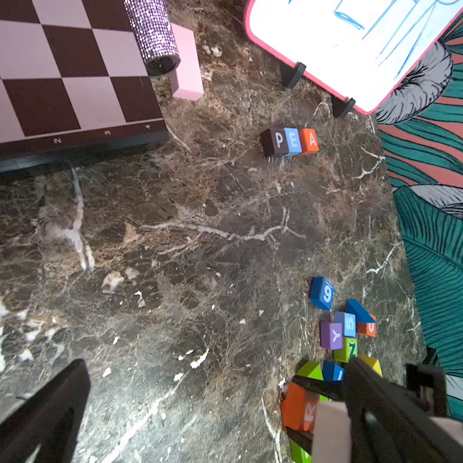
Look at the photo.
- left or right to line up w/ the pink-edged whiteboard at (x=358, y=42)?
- Right, I think.
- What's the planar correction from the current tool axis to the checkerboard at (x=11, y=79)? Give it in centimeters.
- 11.6 centimeters to the left and 9.0 centimeters up, then it's aligned.
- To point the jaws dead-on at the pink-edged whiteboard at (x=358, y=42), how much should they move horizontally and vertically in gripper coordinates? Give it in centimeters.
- The in-plane displacement from the gripper axis to the pink-edged whiteboard at (x=358, y=42) amounts to 20.0 centimeters to the right and 13.7 centimeters up.
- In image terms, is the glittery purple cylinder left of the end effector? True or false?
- True.
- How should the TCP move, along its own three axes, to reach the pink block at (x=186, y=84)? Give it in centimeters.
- Measured from the fingertips in the gripper's own frame, the pink block at (x=186, y=84) lies 2.6 centimeters to the left, 8.8 centimeters up and 20.9 centimeters forward.
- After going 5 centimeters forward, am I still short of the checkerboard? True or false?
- True.
